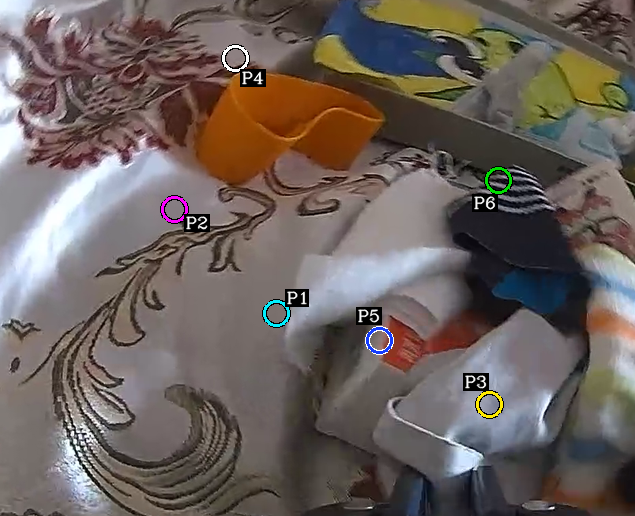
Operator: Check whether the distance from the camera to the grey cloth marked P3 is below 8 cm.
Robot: no
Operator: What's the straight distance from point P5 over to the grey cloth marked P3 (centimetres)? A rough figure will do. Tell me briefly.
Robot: About 4 cm apart.
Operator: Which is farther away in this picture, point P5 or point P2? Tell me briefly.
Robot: Point P2.
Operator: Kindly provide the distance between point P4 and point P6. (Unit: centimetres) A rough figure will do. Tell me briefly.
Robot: approx 21 cm
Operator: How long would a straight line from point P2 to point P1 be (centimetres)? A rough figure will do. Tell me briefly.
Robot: approx 7 cm
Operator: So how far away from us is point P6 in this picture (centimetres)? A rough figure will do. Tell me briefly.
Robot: Estimated at 22 cm.
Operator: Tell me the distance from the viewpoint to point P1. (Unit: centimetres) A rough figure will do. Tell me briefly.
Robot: Somewhere near 22 cm.
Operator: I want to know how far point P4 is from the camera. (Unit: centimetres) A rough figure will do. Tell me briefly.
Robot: Approximately 36 cm.
